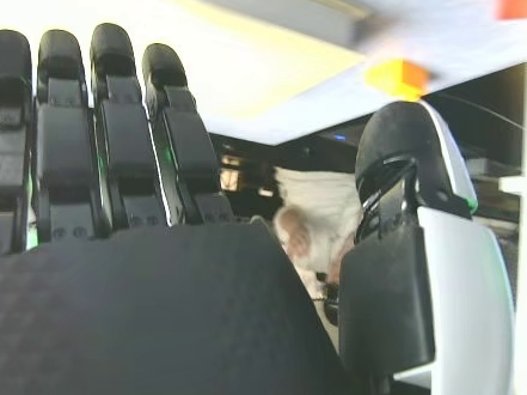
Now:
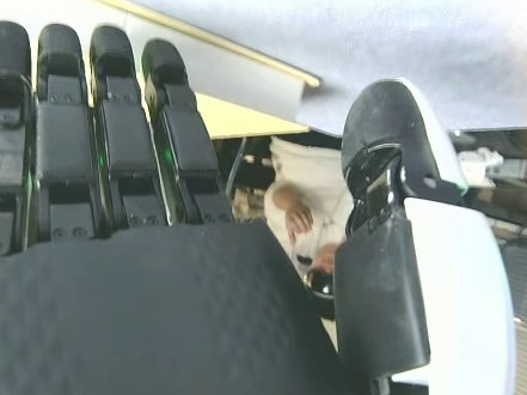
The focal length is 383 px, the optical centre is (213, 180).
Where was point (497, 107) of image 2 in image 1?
[308, 104]
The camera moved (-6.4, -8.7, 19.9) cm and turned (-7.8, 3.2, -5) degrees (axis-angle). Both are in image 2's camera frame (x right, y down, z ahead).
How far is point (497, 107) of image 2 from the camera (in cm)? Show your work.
Match in image 1: (308, 104)
Lens distortion: too large to triangulate
Depth by eye ≈ 19.7 cm
